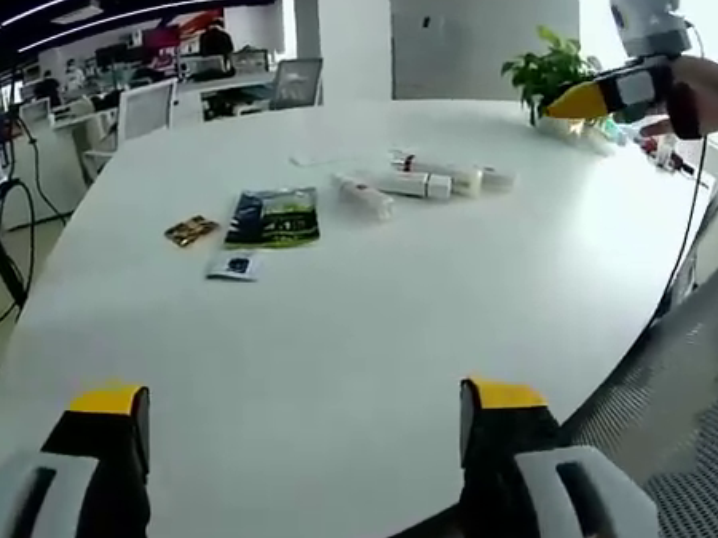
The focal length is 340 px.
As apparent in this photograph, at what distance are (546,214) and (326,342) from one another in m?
0.399

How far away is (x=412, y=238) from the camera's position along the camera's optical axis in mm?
406

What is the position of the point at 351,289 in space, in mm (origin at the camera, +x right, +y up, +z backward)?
(-7, -20, -331)

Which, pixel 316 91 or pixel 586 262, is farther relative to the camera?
pixel 316 91

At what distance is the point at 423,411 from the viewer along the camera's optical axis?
228mm

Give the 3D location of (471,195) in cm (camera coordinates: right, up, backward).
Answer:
(18.1, 11.1, -50.5)

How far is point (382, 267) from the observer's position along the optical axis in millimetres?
361

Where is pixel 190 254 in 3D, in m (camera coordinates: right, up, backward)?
(-0.200, 0.014, -0.367)

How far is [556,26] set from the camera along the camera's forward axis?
5.757 ft

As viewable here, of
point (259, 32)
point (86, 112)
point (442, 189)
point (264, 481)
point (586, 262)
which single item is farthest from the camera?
point (259, 32)

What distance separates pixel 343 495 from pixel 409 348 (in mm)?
132

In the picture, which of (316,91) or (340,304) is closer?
(340,304)

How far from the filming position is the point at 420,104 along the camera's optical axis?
1.156 metres

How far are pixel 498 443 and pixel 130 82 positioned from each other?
15.202 feet

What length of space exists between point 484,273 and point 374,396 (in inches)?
7.50

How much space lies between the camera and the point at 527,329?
0.288m

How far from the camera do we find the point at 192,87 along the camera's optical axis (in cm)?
217.0

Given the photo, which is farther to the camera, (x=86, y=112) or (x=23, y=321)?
(x=86, y=112)

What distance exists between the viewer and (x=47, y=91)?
263.8 cm

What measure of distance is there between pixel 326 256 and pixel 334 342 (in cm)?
12.3

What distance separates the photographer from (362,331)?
0.948 ft

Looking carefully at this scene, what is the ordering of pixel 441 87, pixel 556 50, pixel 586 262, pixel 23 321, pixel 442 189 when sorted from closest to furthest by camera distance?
pixel 23 321
pixel 586 262
pixel 442 189
pixel 556 50
pixel 441 87

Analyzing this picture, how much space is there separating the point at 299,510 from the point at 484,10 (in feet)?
11.161
